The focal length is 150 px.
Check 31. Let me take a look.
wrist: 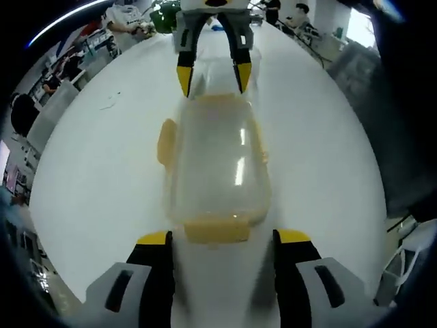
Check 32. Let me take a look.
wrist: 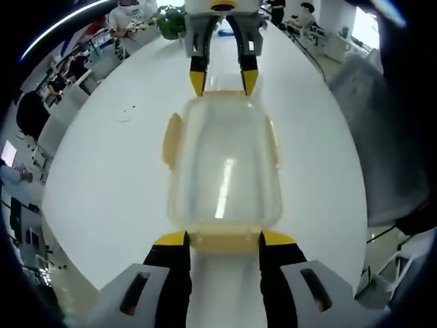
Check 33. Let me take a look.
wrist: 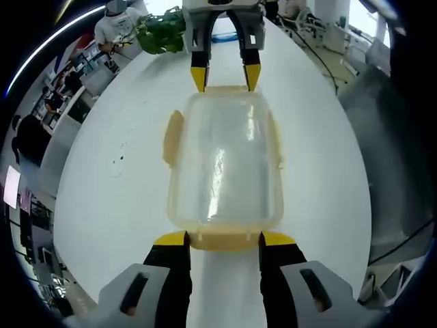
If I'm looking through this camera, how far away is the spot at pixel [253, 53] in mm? 144mm
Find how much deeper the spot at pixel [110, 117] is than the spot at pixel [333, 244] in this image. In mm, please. 265mm
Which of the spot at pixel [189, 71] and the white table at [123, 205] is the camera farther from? the spot at pixel [189, 71]
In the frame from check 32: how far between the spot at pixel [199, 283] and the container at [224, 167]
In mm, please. 180mm
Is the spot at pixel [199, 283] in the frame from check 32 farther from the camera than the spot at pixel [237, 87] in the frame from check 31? no
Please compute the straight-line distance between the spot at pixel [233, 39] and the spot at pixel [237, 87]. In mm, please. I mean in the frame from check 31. 103mm
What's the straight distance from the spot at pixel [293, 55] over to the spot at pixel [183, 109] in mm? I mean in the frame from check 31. 433mm
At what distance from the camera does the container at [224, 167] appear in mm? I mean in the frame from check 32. 198mm
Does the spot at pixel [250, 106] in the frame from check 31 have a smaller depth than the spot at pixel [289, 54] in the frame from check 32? yes
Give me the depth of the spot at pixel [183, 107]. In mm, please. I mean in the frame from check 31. 220mm
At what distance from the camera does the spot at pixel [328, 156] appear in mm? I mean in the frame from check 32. 226mm
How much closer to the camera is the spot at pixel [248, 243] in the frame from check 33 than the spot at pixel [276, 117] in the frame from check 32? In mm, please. 171mm
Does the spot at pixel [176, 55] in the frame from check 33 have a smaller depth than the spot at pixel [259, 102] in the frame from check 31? no
